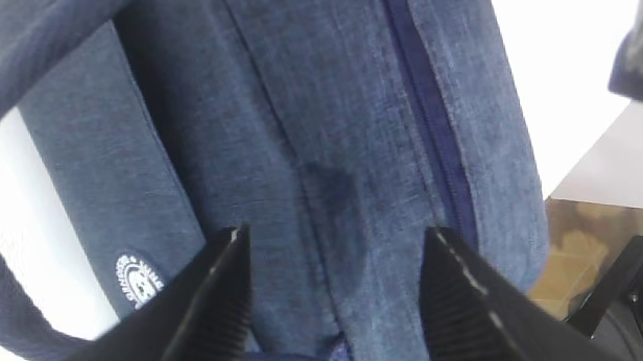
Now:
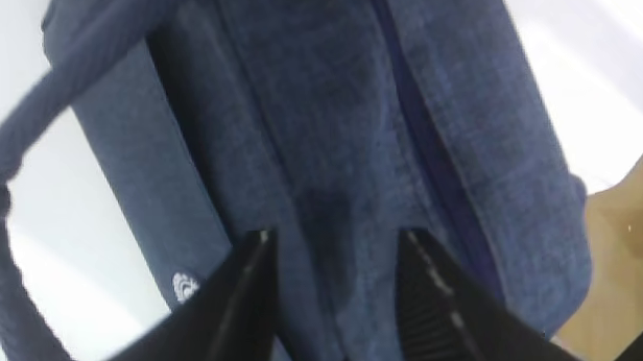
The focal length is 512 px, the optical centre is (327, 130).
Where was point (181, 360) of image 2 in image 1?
on the gripper
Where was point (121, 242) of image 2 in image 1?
[33, 216]
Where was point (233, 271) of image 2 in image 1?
on the gripper
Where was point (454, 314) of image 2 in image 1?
on the gripper
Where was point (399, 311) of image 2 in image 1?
on the gripper
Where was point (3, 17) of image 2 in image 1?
out of view
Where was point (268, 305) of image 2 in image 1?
on the gripper
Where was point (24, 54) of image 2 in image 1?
out of view
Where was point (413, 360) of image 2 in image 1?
on the gripper
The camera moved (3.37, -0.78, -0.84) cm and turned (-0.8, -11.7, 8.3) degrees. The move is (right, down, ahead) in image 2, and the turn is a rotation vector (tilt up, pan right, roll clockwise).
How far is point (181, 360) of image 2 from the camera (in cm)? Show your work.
In image 1: it moves with the camera, so can't triangulate
Depth ≈ 6.8 cm
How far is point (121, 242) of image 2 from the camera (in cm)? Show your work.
In image 1: (33, 216)
Lens distortion: small
Corrected for the turn = (33, 216) rotated by (0.8, 11.7, -8.3) degrees = (172, 232)
Shift in x = 172 − 121 = 51 px
Pixels from centre = 172 − 327 = -155 px
Depth = (focal length × move right − pixels from centre × move ahead) ÷ shift = (512 × 3.37 − (-155) × (-0.84)) ÷ 51 = (1725.44 − 130.2) ÷ 51 = 1595.24 ÷ 51 = 31.3 cm
